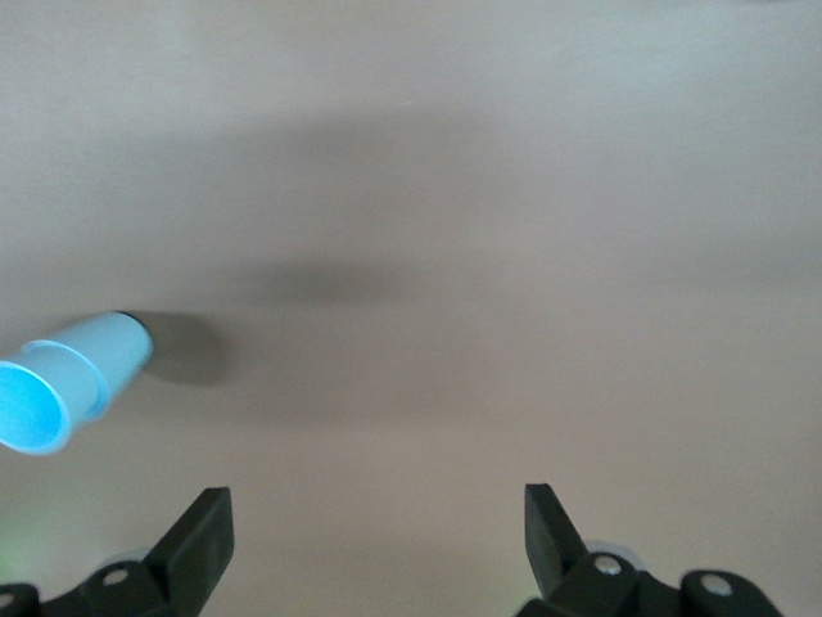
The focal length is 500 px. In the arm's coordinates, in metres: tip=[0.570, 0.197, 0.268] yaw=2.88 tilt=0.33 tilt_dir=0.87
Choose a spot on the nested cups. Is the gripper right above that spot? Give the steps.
Nested cups: at (71, 379)
Spot straight below the gripper: (444, 250)
Error right in the picture ~ -0.276 m
Error up in the picture ~ -0.075 m
Picture right, in the arm's axes = (cos(yaw), sin(yaw)) = (cos(2.88), sin(2.88)) = (-0.966, 0.259)
Picture up, in the arm's axes = (-sin(yaw), cos(yaw)) = (-0.259, -0.966)
Move = error right * picture right + error up * picture up = -0.276 * (-0.966, 0.259) + (-0.075) * (-0.259, -0.966) = (0.286, 0.001) m
Goal = tip + move = (0.570, 0.197) + (0.286, 0.001) = (0.856, 0.198) m
Length of the move = sqrt(0.286**2 + 0.001**2) = 0.286 m
Lined up (within 0.02 m)? 0.286 >= 0.02, so no
